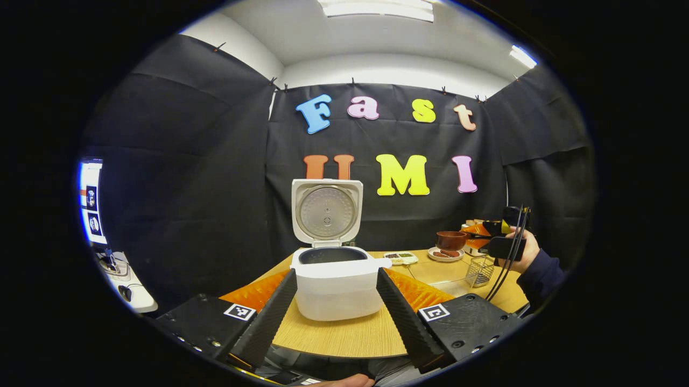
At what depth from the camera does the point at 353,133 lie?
105.9cm

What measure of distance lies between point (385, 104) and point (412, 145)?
0.397 m

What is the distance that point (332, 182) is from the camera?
0.522m

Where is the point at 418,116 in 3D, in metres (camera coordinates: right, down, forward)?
(0.527, -0.628, 1.003)

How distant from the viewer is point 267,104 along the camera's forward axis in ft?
3.322

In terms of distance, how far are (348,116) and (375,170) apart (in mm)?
462

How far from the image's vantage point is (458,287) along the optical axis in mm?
374

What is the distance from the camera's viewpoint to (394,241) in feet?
3.163

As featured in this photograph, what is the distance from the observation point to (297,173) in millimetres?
1049

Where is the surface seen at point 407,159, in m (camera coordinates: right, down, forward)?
(0.407, -0.258, 1.009)

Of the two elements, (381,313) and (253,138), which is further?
(253,138)

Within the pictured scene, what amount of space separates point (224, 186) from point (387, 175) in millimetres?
938

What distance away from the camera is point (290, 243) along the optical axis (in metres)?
1.025

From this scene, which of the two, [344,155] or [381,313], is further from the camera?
[344,155]

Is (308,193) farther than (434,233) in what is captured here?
No

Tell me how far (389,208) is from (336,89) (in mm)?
1061

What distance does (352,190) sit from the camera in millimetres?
557
